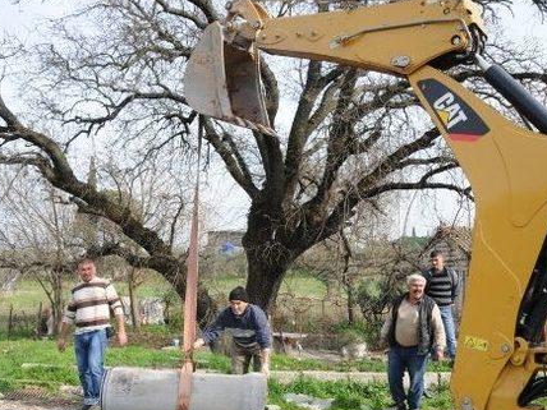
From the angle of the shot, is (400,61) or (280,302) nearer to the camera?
(400,61)

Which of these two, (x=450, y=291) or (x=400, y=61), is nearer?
(x=400, y=61)

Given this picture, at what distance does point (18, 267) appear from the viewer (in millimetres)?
23967

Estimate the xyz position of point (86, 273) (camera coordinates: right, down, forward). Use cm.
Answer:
(-210, 77, 873)

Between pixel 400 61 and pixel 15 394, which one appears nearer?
pixel 400 61

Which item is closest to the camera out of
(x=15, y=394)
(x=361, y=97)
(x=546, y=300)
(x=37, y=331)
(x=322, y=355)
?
(x=546, y=300)

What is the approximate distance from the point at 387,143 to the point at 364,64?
9861 millimetres

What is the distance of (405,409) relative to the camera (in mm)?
9112

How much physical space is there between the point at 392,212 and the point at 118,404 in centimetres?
1516

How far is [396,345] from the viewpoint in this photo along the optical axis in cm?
898

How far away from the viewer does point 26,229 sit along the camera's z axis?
91.5 ft

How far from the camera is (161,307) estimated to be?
29508 millimetres

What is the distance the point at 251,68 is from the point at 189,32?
35.2ft

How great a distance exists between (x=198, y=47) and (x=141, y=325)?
2318 centimetres

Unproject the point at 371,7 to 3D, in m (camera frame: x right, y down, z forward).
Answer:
(0.74, -1.50, 6.08)

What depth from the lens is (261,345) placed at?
8.56 meters

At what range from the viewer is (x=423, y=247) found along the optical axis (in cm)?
2088

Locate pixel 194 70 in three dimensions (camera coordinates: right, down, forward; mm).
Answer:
(-674, -1148, 6766)

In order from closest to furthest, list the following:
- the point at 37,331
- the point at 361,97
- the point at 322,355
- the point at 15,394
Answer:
the point at 15,394
the point at 361,97
the point at 322,355
the point at 37,331

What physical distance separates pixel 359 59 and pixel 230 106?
1.26 meters

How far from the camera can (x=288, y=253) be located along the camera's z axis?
57.5 feet

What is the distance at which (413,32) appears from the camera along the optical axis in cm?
590

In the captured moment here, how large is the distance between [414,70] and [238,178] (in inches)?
504
